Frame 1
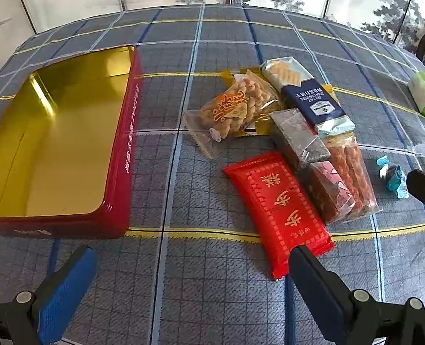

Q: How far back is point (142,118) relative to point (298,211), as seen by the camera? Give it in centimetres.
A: 7.0
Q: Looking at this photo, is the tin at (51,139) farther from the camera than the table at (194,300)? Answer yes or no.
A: Yes
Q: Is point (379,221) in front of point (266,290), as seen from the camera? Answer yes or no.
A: No
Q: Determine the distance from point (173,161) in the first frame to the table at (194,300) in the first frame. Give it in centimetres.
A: 12.8
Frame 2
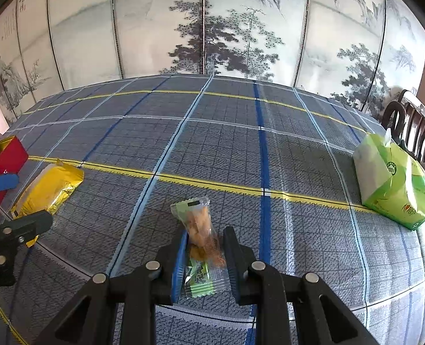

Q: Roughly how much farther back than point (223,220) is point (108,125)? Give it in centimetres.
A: 9.9
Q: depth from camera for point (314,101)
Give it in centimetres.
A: 34.8
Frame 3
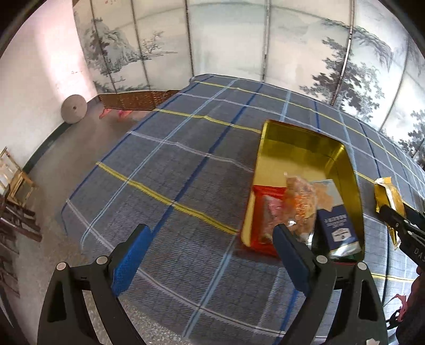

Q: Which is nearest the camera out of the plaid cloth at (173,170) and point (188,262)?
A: point (188,262)
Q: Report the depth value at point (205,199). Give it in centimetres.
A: 23.7
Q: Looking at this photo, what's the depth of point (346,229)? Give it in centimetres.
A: 14.9
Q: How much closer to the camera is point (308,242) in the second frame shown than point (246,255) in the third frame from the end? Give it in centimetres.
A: 5.1
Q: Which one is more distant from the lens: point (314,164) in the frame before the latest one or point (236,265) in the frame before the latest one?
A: point (314,164) in the frame before the latest one
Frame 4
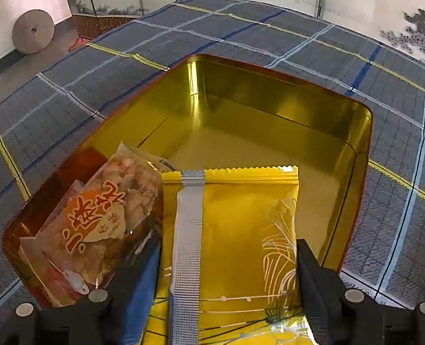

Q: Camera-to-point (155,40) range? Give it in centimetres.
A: 37.9
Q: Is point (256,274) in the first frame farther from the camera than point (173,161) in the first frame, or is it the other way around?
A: point (173,161) in the first frame
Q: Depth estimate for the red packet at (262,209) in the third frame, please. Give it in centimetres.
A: 17.8
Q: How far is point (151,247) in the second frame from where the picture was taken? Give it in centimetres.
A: 11.6
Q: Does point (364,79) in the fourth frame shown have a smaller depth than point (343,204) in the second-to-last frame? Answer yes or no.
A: No
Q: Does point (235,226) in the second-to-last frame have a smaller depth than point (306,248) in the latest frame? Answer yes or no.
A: No
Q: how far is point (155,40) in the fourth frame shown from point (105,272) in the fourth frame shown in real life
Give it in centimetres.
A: 37.4
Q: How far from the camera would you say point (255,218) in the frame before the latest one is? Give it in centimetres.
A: 20.5
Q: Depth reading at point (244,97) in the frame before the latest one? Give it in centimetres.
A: 43.9
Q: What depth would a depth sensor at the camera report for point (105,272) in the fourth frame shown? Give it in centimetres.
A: 11.1
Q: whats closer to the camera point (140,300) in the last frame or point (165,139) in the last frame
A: point (140,300) in the last frame
